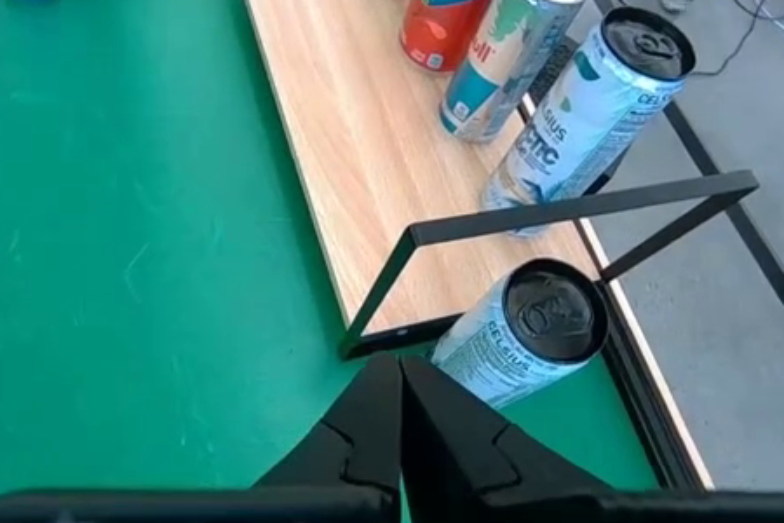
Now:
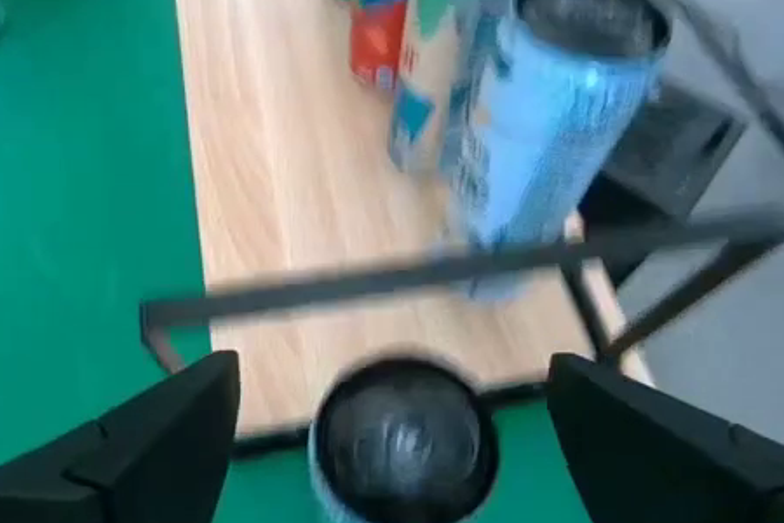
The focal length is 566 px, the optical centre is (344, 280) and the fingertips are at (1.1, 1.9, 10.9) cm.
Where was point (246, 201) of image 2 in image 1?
[336, 154]
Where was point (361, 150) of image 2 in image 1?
[417, 116]
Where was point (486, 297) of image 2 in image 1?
[526, 234]
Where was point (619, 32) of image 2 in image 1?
[664, 57]
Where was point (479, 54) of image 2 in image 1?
[538, 54]
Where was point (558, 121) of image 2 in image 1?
[621, 113]
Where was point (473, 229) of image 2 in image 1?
[536, 182]
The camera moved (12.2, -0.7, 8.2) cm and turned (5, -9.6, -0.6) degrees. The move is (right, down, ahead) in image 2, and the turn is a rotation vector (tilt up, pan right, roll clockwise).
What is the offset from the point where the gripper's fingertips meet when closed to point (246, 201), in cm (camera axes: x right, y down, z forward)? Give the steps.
Same point in image 1: (336, 154)
Lens distortion: small
Corrected for the turn = (336, 154) rotated by (-5, 9.6, 0.6) degrees = (432, 204)
Disparity in x = 432 - 246 = 186 px
Pixels from centre = 432 - 344 = 88 px
Depth = (focal length × move right - pixels from centre × move ahead) / disparity = (566 × 12.2 - 88 × 8.2) / 186 = (6905.2 - 721.6) / 186 = 6183.6 / 186 = 33.2 cm
Right of the camera = (x - centre x) × depth / focal length = (246 - 344) × 33.2 / 566 = -5.7 cm
Down from the camera = (y - centre y) × depth / focal length = (201 - 280) × 33.2 / 566 = -4.6 cm
Offset = (right, down, depth) - fingertips = (-5.7, -4.6, 33.2) - (1.1, 1.9, 10.9) = (-6.8, -6.5, 22.3) cm
Would closing now pinch that exact spot? no
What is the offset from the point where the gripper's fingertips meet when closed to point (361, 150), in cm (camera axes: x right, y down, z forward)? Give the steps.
Same point in image 1: (417, 116)
Lens distortion: small
Corrected for the turn = (417, 116) rotated by (-5, 9.6, 0.6) degrees = (515, 165)
Disparity in x = 515 - 361 = 154 px
Pixels from centre = 515 - 344 = 171 px
Depth = (focal length × move right - pixels from centre × move ahead) / disparity = (566 × 12.2 - 171 × 8.2) / 154 = (6905.2 - 1402.2) / 154 = 5503 / 154 = 35.7 cm
Right of the camera = (x - centre x) × depth / focal length = (361 - 344) × 35.7 / 566 = 1.1 cm
Down from the camera = (y - centre y) × depth / focal length = (150 - 280) × 35.7 / 566 = -8.2 cm
Offset = (right, down, depth) - fingertips = (1.1, -8.2, 35.7) - (1.1, 1.9, 10.9) = (0.0, -10.1, 24.8) cm
Would closing now pinch that exact spot? no
